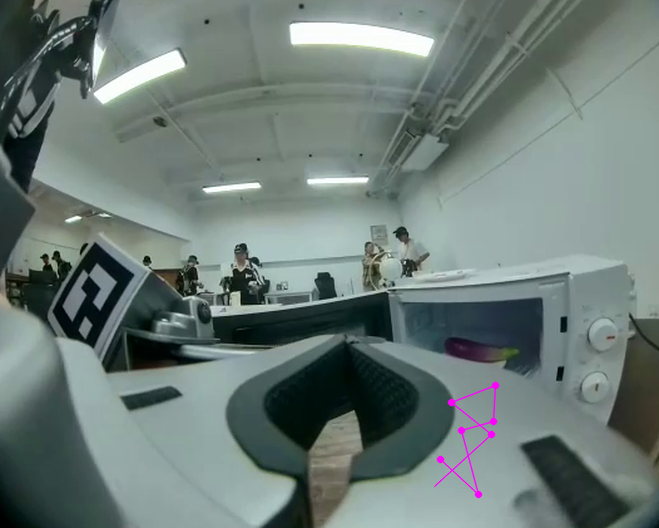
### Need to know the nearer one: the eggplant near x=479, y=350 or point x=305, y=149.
Closer: the eggplant near x=479, y=350

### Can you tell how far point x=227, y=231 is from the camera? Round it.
I'd estimate 4.5 m.

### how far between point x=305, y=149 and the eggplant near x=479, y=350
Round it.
About 3.8 m apart.

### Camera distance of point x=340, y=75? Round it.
Maybe 1.7 m.

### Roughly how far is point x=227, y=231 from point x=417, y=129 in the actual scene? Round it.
4.6 m

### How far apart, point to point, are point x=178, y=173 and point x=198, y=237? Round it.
approx 1.7 m

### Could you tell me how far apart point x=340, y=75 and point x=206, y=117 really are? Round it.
Roughly 1.9 m.

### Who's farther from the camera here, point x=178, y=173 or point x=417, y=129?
Point x=178, y=173, it's more distant.

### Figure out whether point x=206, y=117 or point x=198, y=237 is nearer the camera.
Point x=206, y=117 is nearer.

